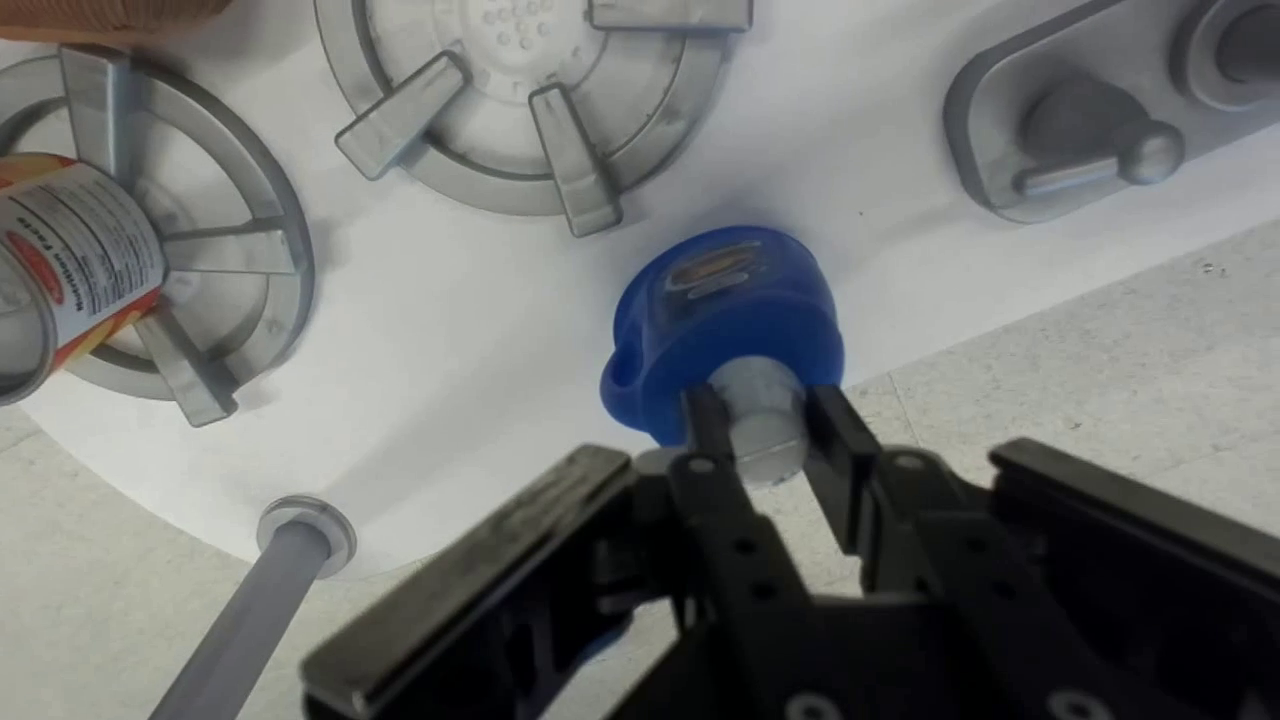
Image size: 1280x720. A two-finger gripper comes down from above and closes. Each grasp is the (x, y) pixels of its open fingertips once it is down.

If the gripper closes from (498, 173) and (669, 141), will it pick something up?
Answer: Yes

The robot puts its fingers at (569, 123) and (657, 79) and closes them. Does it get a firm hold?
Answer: No

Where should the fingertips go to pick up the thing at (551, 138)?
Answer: [[525, 175], [631, 134]]

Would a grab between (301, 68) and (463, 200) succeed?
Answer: Yes

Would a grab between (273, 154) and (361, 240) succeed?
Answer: No

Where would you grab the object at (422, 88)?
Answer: [[366, 62], [451, 160]]

